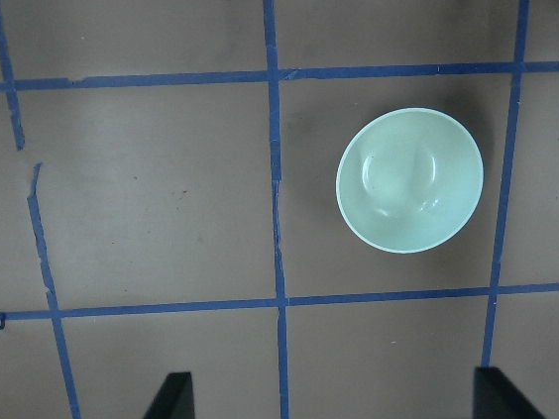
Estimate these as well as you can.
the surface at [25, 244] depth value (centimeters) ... 48.9
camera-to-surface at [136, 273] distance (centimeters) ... 50.0
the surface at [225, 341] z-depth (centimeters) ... 52.6
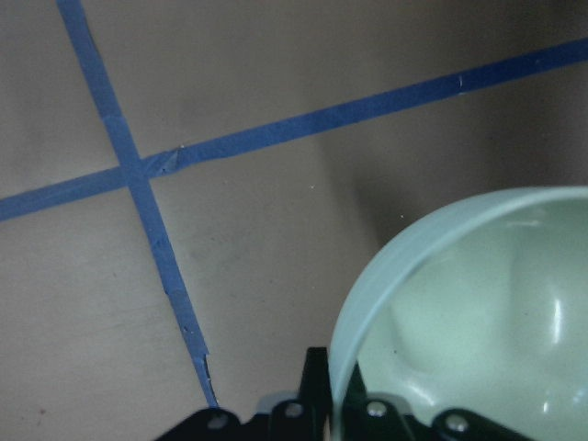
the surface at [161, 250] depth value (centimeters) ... 21.3
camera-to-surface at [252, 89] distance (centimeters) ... 19.5
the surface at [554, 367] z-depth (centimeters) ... 17.0
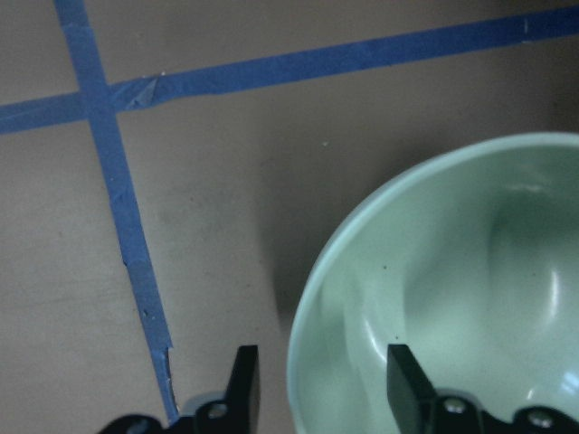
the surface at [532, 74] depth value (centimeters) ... 15.8
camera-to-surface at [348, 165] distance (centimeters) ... 16.3
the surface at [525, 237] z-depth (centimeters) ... 16.1
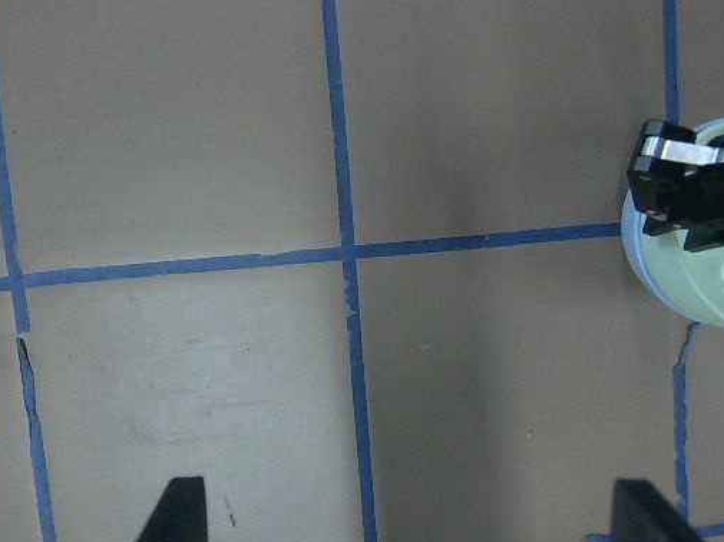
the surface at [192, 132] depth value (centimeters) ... 47.6
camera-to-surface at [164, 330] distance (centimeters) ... 48.8
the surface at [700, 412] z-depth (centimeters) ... 51.5
